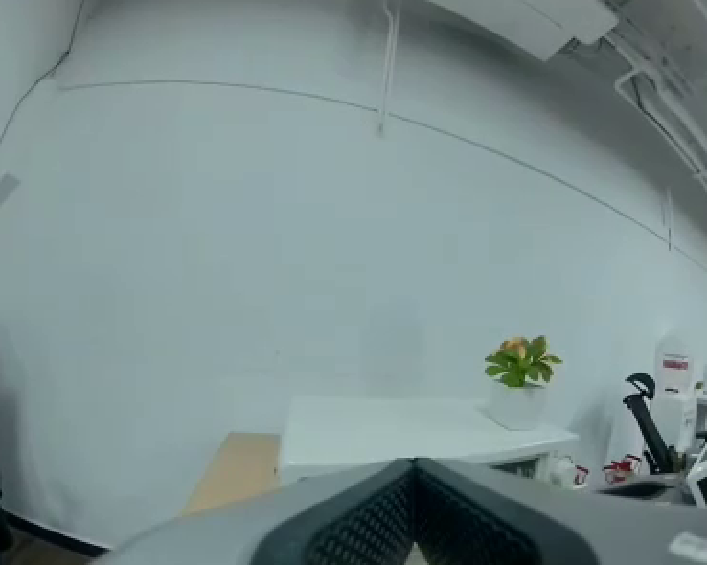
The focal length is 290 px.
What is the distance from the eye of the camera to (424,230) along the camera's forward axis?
120.9 cm

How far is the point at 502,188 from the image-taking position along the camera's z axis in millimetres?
1319

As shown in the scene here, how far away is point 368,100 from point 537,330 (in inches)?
54.12

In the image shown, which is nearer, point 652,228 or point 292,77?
point 292,77

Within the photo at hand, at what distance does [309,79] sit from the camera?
1224 mm

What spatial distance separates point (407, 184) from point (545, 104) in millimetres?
1243

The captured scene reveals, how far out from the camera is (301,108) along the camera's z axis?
1198mm

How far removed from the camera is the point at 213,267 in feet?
3.447

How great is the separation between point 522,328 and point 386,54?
1.505 m

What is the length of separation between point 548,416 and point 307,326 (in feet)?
4.284

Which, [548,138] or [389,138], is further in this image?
[548,138]

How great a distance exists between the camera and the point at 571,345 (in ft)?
4.184

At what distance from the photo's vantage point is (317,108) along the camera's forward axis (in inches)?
47.66

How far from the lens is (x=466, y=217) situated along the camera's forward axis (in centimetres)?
125.6

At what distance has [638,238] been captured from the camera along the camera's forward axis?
1524 millimetres

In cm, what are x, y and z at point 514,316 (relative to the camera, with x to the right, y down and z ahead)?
(76.0, 15.2, 122.9)

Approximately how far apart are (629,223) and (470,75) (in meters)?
1.500

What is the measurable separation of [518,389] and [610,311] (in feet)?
5.529

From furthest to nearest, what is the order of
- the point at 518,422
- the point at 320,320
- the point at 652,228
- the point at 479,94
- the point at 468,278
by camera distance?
the point at 652,228
the point at 479,94
the point at 468,278
the point at 320,320
the point at 518,422

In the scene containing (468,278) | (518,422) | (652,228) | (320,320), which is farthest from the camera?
(652,228)

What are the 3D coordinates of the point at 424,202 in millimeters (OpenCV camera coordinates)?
(301, -357, 1228)

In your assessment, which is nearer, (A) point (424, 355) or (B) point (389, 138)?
(A) point (424, 355)

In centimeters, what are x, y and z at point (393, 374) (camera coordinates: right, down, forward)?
(15.5, 36.5, 110.0)
